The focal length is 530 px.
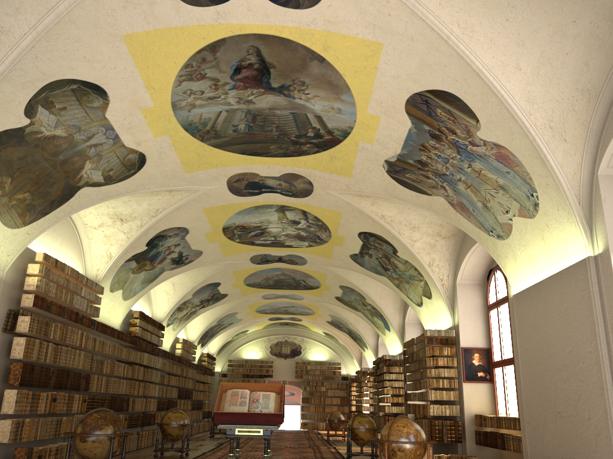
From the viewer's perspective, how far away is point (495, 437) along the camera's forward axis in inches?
523

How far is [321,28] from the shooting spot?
8608 millimetres

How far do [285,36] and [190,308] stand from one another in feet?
61.4

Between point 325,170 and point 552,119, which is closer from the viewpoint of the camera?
point 552,119

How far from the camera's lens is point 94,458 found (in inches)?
387

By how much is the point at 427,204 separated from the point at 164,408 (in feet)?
53.9

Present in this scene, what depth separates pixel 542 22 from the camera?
24.6 feet

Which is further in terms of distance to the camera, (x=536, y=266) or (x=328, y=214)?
(x=328, y=214)

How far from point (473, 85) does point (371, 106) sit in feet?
7.49

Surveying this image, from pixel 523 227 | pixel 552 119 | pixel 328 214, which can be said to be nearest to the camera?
pixel 552 119

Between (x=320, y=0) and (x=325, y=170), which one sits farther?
(x=325, y=170)

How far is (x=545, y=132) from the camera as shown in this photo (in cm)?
852

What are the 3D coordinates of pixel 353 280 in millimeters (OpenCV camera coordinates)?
(2025, 1723, 22877)

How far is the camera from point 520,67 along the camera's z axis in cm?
807

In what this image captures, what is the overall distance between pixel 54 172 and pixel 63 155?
0.49 metres

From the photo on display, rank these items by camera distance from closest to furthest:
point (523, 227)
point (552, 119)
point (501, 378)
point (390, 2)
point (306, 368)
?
point (390, 2)
point (552, 119)
point (523, 227)
point (501, 378)
point (306, 368)

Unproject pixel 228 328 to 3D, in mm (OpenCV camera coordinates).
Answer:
(-5169, 5898, 35391)

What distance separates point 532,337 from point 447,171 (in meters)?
3.76

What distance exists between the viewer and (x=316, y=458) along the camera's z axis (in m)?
16.7

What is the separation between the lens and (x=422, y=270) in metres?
16.4

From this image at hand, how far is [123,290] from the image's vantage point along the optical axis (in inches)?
705

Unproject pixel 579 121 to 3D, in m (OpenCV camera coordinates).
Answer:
(4.34, -1.89, 8.44)

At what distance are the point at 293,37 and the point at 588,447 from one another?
822 cm
